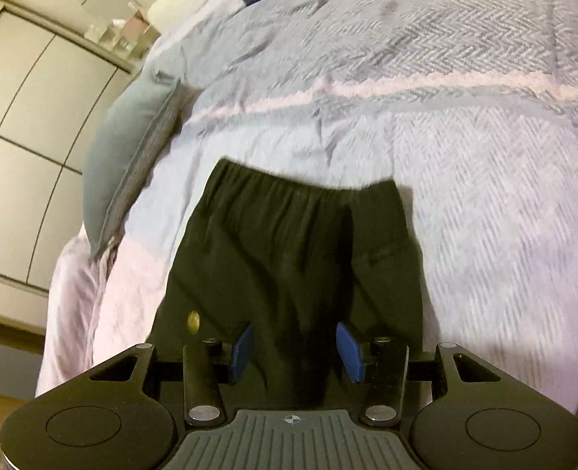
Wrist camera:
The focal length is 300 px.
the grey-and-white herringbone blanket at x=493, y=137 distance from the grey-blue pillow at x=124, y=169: 558mm
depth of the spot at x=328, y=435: 48mm
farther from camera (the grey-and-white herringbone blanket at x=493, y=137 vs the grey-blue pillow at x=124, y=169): the grey-blue pillow
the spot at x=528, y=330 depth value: 122mm
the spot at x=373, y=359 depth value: 85mm
